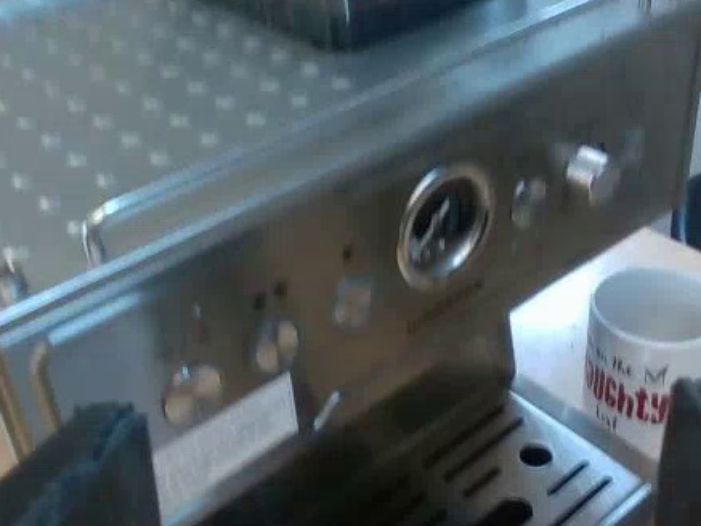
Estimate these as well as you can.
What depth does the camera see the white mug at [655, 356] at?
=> 22.2 in
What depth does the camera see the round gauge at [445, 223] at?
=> 13.1 in
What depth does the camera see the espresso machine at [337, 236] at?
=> 11.8 in
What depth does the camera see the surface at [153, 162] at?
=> 11.7 in
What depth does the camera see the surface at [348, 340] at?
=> 12.7 in
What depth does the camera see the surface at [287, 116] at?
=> 12.5 in
